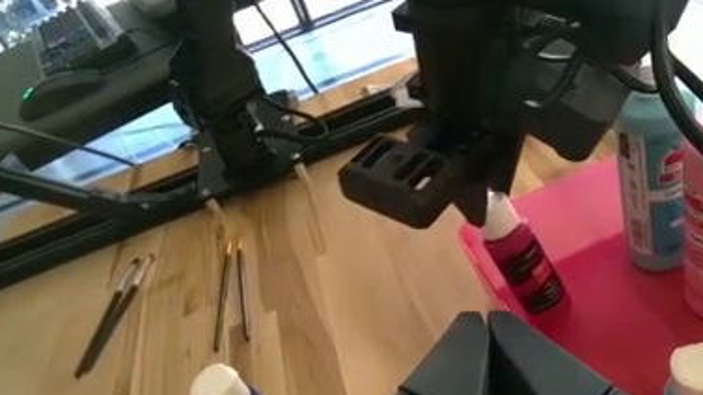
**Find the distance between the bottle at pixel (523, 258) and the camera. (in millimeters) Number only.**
383

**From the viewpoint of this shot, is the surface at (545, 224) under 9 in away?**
No.

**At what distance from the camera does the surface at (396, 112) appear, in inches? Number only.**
28.0

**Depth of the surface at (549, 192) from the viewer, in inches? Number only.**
17.0

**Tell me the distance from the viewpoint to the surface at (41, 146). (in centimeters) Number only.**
93.4

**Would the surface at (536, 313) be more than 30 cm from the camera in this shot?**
Yes.

